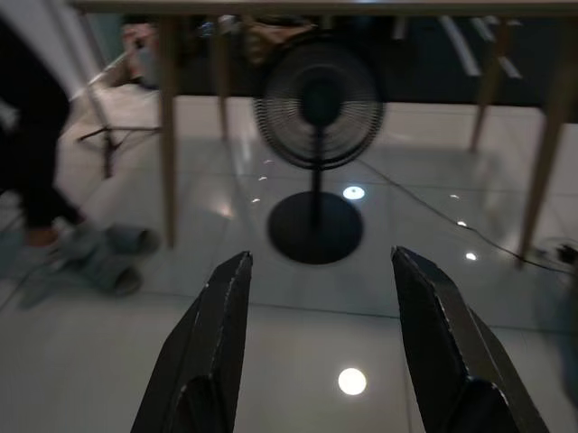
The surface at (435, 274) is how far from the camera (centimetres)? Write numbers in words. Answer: nine centimetres
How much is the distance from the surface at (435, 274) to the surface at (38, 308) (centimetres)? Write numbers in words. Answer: one hundred twenty-two centimetres
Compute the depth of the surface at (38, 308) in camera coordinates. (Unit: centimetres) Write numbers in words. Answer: one hundred three centimetres
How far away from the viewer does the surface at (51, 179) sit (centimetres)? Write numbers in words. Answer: ninety-five centimetres
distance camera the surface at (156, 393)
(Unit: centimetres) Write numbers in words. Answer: seven centimetres
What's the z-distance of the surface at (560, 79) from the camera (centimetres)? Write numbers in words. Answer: eighty centimetres
